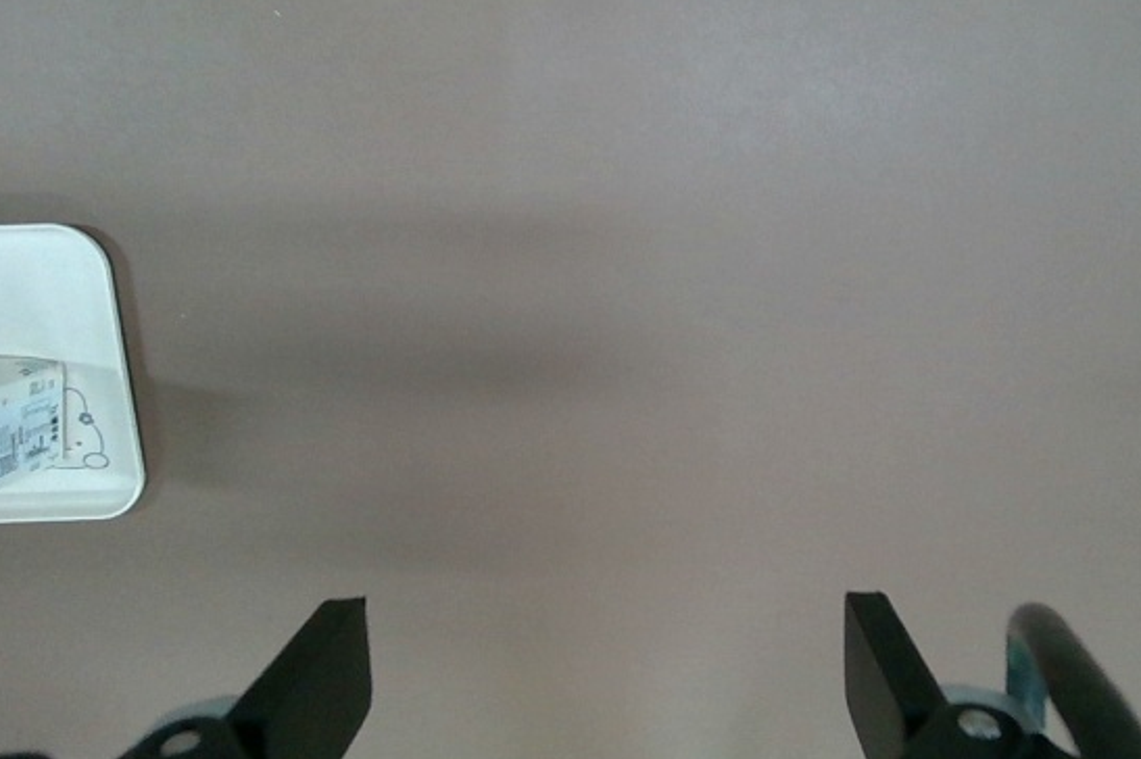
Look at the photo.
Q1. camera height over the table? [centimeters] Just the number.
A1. 56.5

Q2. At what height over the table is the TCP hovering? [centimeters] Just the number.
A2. 41.8

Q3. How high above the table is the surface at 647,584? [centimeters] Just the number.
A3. 0.0

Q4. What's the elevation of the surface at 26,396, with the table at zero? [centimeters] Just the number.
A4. 4.3

